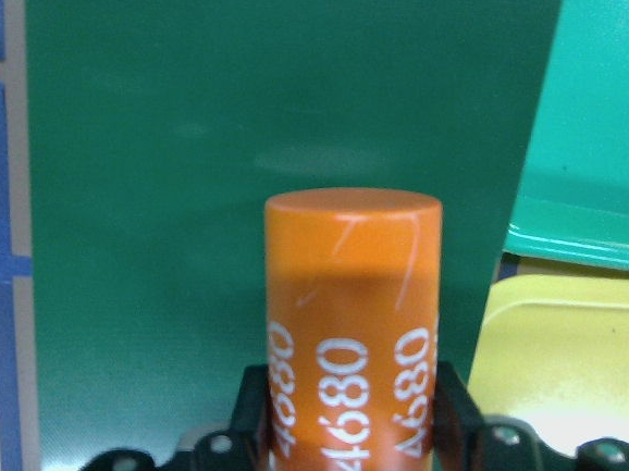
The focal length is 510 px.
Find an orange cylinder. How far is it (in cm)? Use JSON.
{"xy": [355, 252], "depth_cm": 11.5}
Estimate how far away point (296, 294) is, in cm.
12.2
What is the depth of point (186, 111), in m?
0.145
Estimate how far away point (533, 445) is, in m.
0.108
